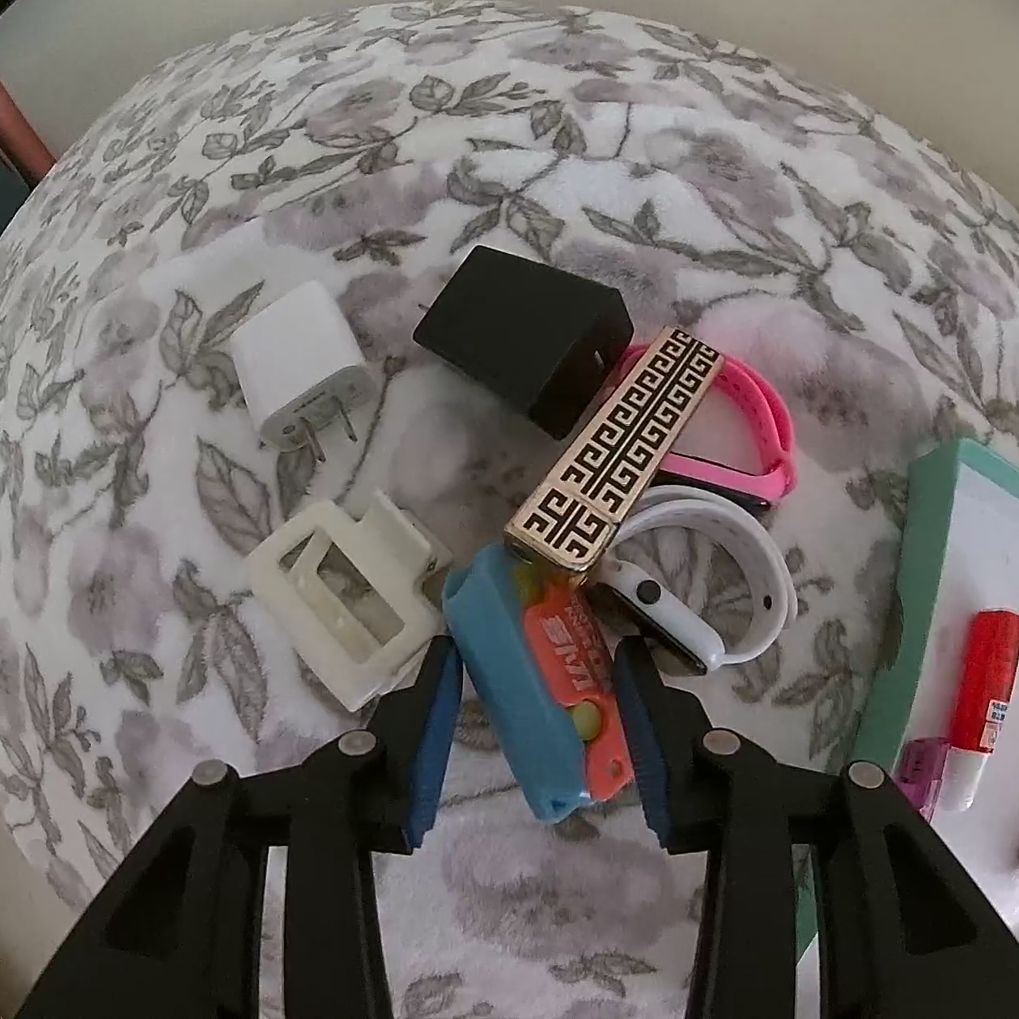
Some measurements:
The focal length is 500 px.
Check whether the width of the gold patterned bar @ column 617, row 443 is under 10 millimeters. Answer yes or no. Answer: no
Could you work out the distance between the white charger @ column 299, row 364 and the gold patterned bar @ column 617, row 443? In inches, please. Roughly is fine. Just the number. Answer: 4
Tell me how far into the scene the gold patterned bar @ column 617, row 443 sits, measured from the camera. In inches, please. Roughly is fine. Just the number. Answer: 5
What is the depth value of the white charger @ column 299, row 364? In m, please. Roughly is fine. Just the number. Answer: 0.13
